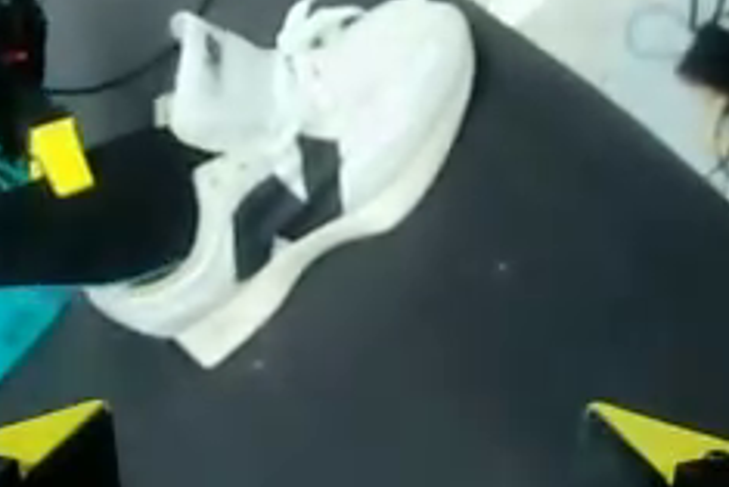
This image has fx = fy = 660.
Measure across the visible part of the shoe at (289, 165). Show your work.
Actual span ≈ 22.9 cm
Opposite edges: (232, 350), (337, 10)
Apparent span = √((337 − 232)² + (350 − 10)²) = 356 px
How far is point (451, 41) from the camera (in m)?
0.386
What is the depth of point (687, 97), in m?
1.001
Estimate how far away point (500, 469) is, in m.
0.306
